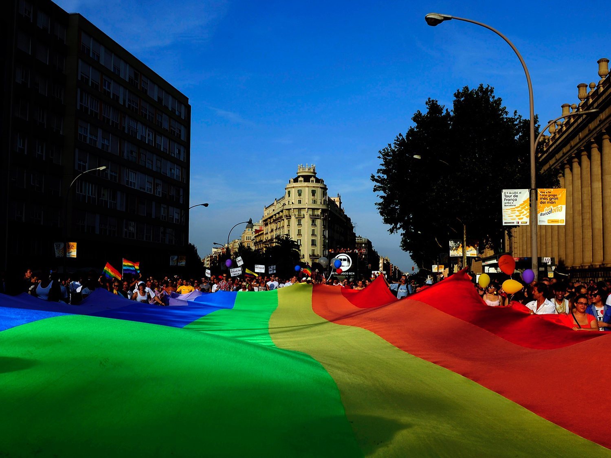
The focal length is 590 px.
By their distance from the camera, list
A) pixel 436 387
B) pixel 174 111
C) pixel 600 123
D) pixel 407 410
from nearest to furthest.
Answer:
pixel 407 410 < pixel 436 387 < pixel 600 123 < pixel 174 111

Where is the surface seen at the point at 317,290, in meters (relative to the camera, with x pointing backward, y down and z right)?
(-18.69, 1.95, 0.37)

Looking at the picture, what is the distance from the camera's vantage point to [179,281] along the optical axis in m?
27.2

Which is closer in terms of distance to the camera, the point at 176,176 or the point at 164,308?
the point at 164,308

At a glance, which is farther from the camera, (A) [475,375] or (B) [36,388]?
(A) [475,375]

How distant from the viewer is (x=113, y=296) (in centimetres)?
1528

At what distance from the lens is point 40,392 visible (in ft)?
12.8

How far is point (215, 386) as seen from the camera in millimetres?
4352

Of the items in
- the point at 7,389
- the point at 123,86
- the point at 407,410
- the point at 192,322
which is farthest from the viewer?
the point at 123,86

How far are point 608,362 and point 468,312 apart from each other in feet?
14.7

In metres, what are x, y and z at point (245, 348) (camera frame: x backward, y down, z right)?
(-5.43, 1.10, -0.55)

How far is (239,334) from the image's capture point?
34.2 feet

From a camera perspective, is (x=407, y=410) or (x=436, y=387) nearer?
(x=407, y=410)

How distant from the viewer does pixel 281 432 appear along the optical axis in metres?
3.77

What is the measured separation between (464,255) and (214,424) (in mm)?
33321

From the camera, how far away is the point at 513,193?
18938mm

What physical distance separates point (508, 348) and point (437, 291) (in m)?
3.18

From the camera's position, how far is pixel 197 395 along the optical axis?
4.14m

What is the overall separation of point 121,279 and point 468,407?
69.8 feet

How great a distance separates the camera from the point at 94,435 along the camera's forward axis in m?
3.42

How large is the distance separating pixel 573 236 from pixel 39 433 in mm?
57614

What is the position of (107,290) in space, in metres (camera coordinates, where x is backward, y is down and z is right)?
(-17.02, 1.76, -5.70)

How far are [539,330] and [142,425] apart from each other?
19.9 feet
